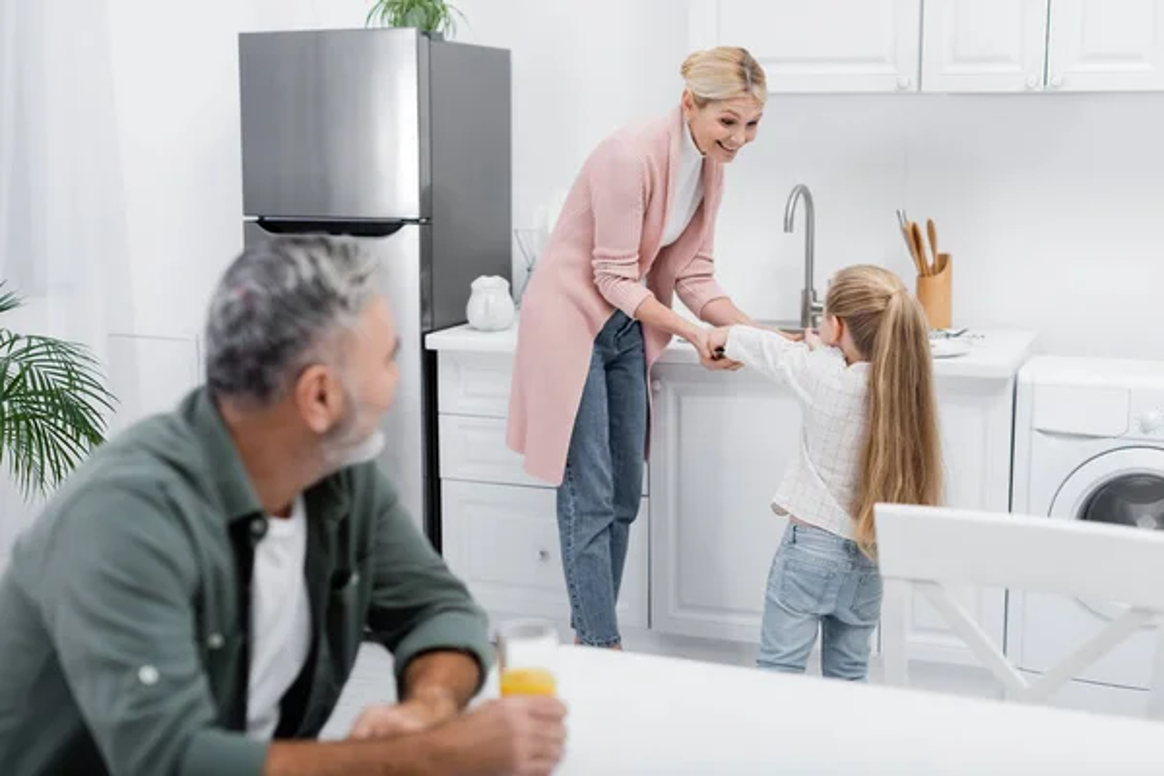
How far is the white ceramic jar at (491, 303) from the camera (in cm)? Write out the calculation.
Endpoints: (491, 275), (491, 331)
Actual size ≈ 13.2 cm
Size in the image = 331 - 275 = 56 px
Focal length ≈ 1520 px
Depth = focal length × actual size / size in the image = 1520 × 13.2 / 56 = 358.3 cm
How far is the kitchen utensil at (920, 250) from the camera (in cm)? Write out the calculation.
Endpoints: (916, 221), (920, 275)
Actual size ≈ 12.6 cm
Size in the image = √((920 - 916)² + (275 - 221)²) = 54 px
Depth = focal length × actual size / size in the image = 1520 × 12.6 / 54 = 354.7 cm
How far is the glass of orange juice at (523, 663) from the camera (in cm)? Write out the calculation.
Endpoints: (527, 619), (527, 695)
Actual size ≈ 6.7 cm
Size in the image = 695 - 619 = 76 px
Depth = focal length × actual size / size in the image = 1520 × 6.7 / 76 = 134.0 cm
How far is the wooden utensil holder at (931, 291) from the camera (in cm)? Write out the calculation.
Endpoints: (939, 253), (939, 330)
Actual size ≈ 17.9 cm
Size in the image = 330 - 253 = 77 px
Depth = focal length × actual size / size in the image = 1520 × 17.9 / 77 = 353.4 cm
